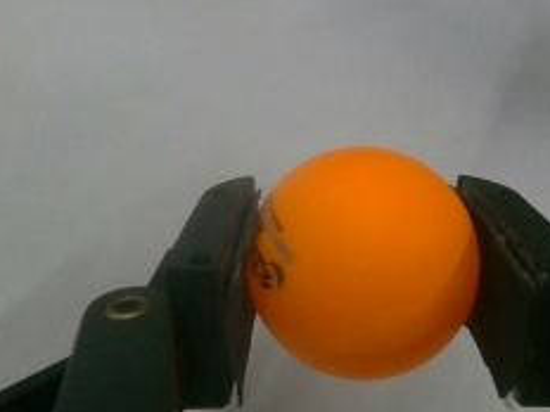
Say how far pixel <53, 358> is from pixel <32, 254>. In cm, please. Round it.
3 cm
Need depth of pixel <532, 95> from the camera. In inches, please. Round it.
9 in
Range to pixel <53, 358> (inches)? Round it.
5 in
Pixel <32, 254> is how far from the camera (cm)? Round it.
14 cm
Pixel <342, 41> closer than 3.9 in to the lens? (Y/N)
N
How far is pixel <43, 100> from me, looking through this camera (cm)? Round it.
18 cm
